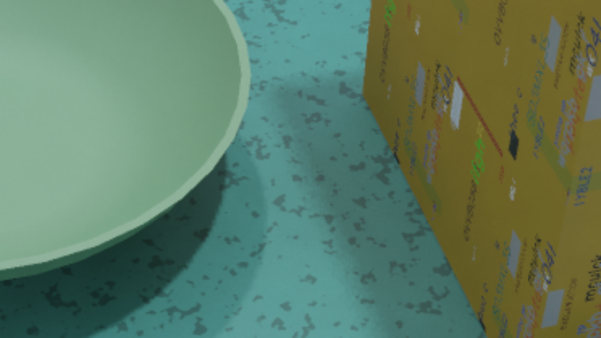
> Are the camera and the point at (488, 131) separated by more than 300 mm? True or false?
true
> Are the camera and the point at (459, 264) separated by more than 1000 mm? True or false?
false
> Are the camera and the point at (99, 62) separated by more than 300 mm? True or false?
true
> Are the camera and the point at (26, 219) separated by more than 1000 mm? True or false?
false
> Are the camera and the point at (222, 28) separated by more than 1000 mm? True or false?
false
